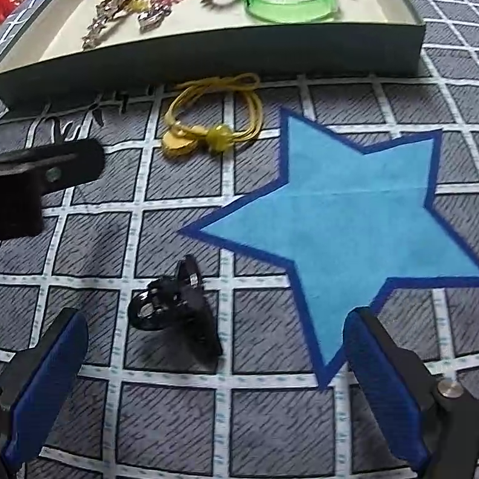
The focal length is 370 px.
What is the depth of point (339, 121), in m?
0.181
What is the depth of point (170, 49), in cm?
19.6
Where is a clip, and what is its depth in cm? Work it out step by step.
Pixel: (176, 310)
Opposite edges: (140, 330), (210, 307)
Size in the image = sqrt((210 - 140)**2 + (330 - 307)**2) = 74 px
Real size ~ 2.7 cm
Distance = focal length * real size / size in the image = 370 * 2.7 / 74 = 13.5 cm
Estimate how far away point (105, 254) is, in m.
0.165
